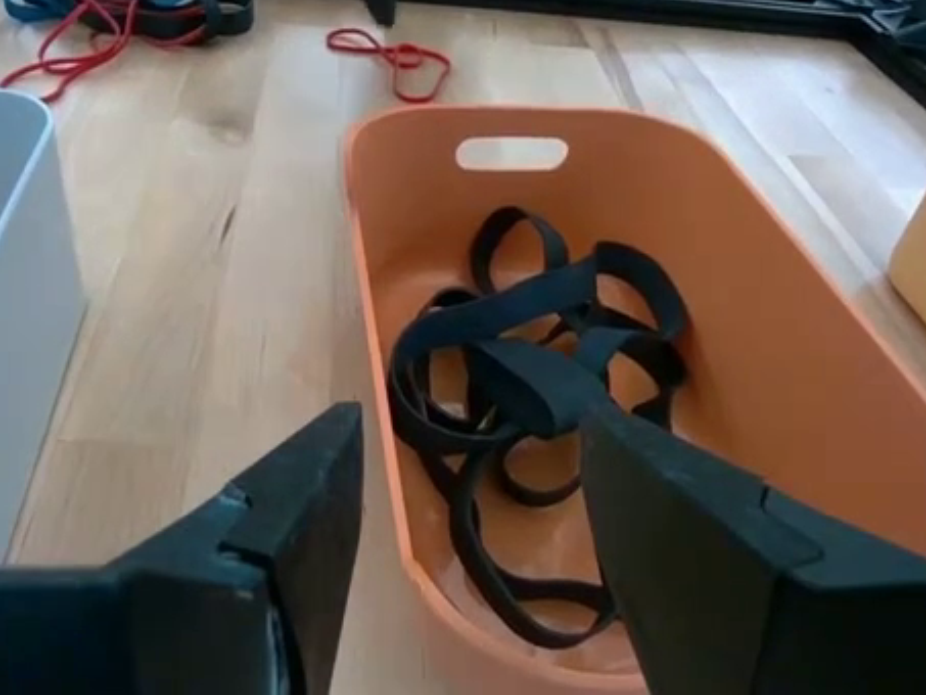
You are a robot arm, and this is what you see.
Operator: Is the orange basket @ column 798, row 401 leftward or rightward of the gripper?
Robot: It's right for the orange basket @ column 798, row 401.
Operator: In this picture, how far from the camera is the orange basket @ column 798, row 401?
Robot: Depth: 21.1 cm.
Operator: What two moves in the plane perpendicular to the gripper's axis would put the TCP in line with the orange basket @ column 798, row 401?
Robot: It's 11.7 cm right and 4.1 cm down in the gripper's frame.
